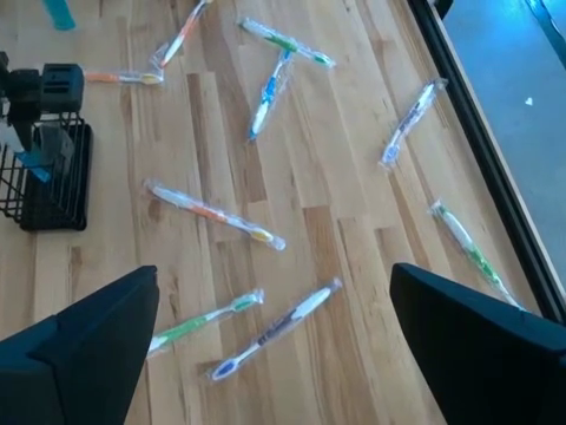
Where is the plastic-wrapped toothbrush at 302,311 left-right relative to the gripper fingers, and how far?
right: 2.3 inches
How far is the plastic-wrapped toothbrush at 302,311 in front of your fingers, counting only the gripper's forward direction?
11.8 inches
